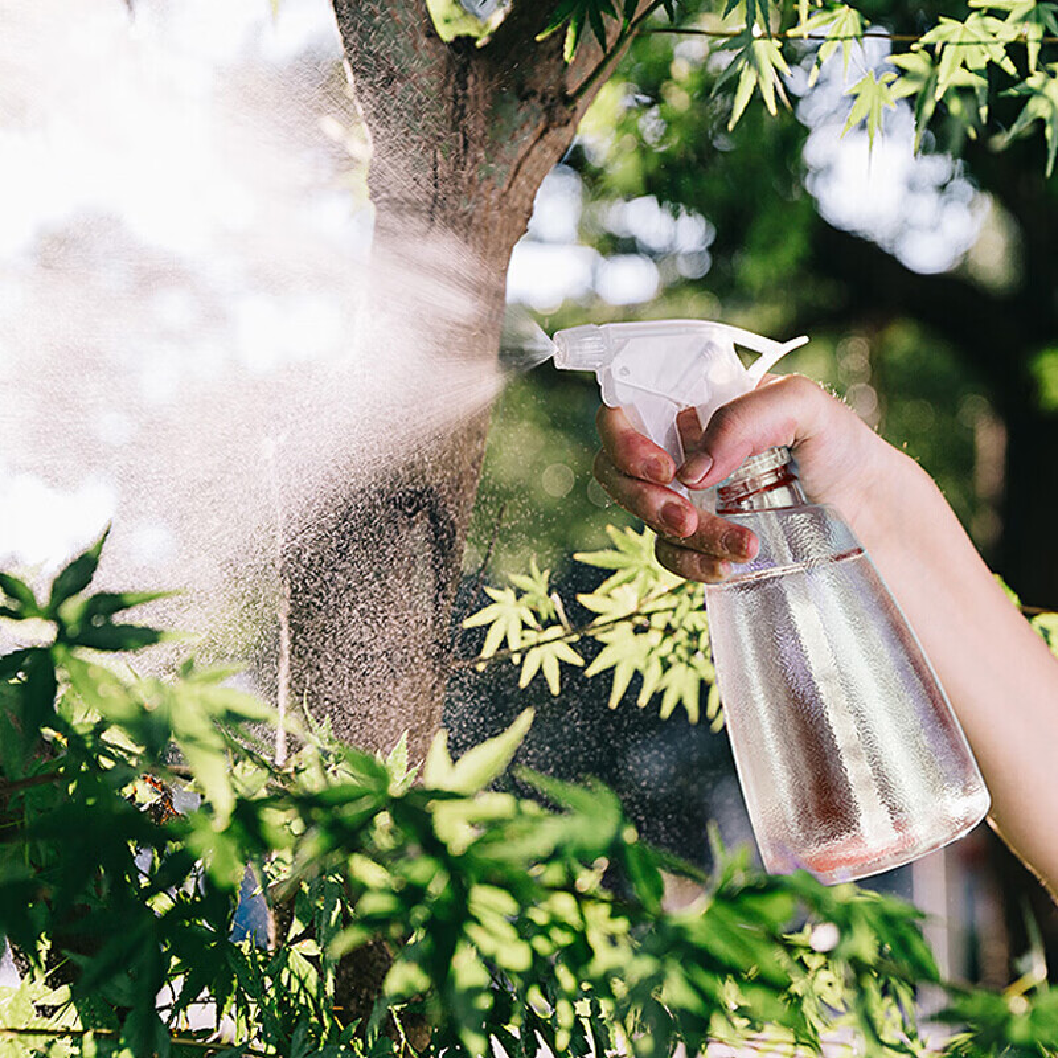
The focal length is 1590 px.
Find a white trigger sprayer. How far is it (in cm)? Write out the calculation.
Location: (800, 630)
Opposite edges: (653, 324), (907, 860)
Size in pixels = sqrt((907 - 653)^2 + (860 - 324)^2) = 593 px
Real size ≈ 21.5 cm
Depth = focal length * real size / size in pixels = 1590 * 21.5 / 593 = 57.6 cm
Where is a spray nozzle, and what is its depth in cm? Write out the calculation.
Location: (668, 368)
Opposite edges: (557, 365), (803, 344)
Size in pixels = sqrt((803 - 557)^2 + (365 - 344)^2) = 247 px
Real size ≈ 9.0 cm
Depth = focal length * real size / size in pixels = 1590 * 9.0 / 247 = 57.9 cm
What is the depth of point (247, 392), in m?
0.66
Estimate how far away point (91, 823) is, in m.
0.40
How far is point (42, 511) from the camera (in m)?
0.59
